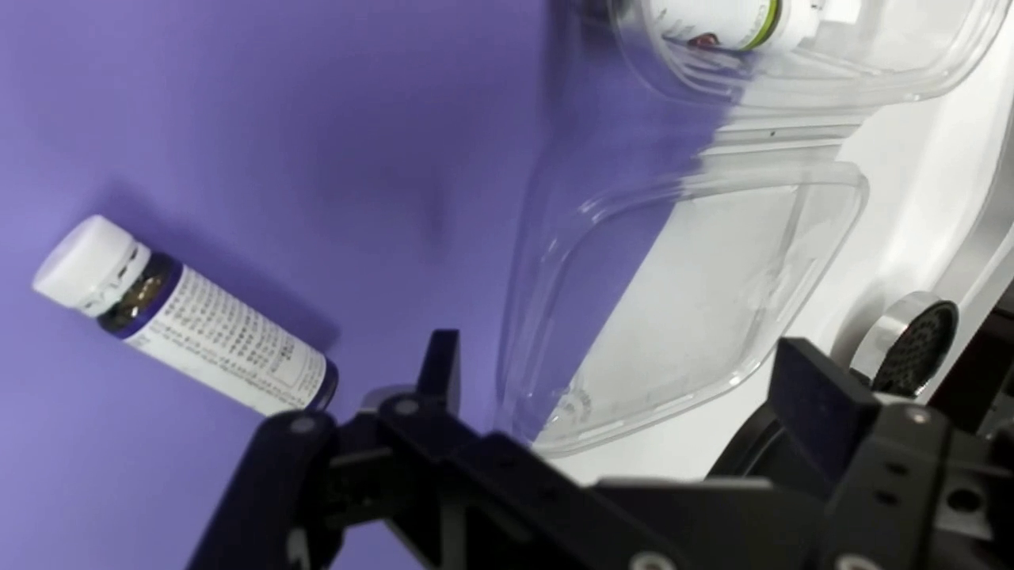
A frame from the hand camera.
The span of the loose white bottle from edge to edge is 2.4 centimeters.
Out of the lid and the loose white bottle, closest to the camera is the loose white bottle.
